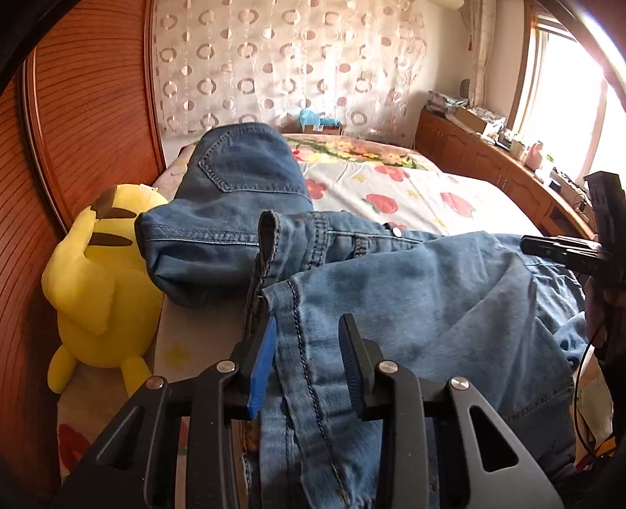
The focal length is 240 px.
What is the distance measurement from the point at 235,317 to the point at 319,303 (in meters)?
0.082

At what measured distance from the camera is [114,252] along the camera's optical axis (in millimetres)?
332

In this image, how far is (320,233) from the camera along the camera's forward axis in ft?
0.505

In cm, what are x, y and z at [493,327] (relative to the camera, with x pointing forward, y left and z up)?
(12.8, -13.0, -4.4)

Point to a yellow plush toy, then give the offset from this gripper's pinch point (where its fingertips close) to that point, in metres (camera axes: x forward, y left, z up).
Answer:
(98, 269), offset (0.146, 0.328, 0.025)

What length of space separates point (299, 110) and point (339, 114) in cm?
34.6

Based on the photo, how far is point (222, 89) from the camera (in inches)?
57.72

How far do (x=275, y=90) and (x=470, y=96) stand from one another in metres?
1.696

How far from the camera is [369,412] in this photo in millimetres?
64

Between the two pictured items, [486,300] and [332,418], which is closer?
[332,418]

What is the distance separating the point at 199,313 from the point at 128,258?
293 mm

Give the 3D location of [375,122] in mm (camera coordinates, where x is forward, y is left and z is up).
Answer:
(1841, -610, 1257)

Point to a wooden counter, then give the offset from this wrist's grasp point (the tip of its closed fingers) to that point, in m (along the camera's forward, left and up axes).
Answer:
[488,165], offset (1.110, -1.275, 0.725)

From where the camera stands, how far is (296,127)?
183.7cm

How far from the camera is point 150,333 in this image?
1.161 ft

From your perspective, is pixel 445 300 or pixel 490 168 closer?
pixel 445 300

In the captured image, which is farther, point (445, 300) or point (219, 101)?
point (219, 101)

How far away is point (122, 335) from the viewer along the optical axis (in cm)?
28.8

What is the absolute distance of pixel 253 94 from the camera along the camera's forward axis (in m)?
1.564
